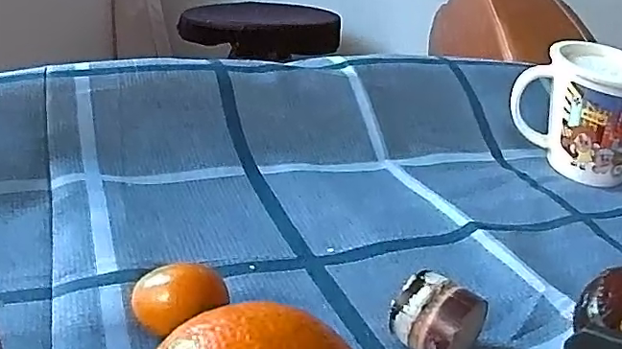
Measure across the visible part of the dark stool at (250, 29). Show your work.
True size ≈ 59.3 cm
Edges: (177, 24), (339, 36)
Size in the image = √((339 - 177)² + (36 - 24)²) = 162 px
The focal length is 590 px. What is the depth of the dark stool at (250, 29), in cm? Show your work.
Depth = focal length × true size / size in the image = 590 × 59.3 / 162 = 216.0 cm
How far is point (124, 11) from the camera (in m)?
2.332
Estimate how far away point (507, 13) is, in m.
1.274
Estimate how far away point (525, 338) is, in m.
0.250
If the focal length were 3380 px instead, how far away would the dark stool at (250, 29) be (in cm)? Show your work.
Depth = focal length × true size / size in the image = 3380 × 59.3 / 162 = 1237.2 cm
